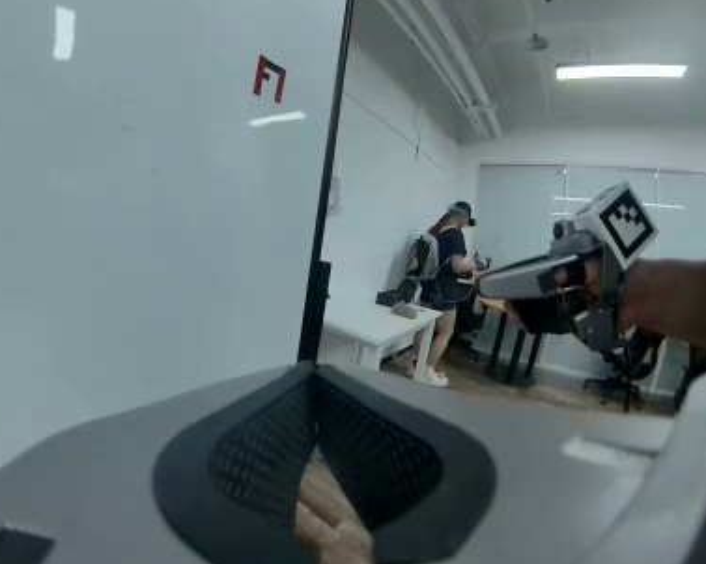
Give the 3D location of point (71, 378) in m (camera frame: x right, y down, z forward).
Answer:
(-0.272, 0.113, 0.200)

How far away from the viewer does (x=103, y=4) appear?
0.389ft

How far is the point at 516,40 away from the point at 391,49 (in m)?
1.383

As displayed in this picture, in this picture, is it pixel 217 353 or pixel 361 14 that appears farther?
pixel 361 14

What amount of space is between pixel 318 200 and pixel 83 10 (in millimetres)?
392

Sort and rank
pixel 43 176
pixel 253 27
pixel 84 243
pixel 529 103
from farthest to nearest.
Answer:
1. pixel 529 103
2. pixel 253 27
3. pixel 84 243
4. pixel 43 176

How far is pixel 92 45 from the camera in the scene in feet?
0.428

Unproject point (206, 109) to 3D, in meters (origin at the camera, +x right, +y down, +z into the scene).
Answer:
(-0.160, -0.190, 0.247)

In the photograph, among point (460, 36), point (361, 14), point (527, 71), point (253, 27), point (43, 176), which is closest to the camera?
point (43, 176)

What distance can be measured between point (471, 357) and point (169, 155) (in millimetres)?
3505

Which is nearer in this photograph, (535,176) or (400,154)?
(400,154)

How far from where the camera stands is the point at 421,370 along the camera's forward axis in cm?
208.7

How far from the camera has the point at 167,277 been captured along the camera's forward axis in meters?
0.266

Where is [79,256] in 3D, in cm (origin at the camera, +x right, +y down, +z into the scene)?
(-24.8, -1.2, 18.7)

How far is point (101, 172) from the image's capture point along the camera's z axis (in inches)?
7.19

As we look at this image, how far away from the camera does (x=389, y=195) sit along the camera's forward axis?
2.321 metres

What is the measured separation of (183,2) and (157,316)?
360 millimetres

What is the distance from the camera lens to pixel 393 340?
57.46 inches

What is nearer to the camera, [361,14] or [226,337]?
[226,337]

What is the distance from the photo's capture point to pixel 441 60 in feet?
6.293

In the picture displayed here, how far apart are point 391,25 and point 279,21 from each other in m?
2.578

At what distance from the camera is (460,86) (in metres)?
2.303

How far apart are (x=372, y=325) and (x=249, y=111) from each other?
4.481 feet
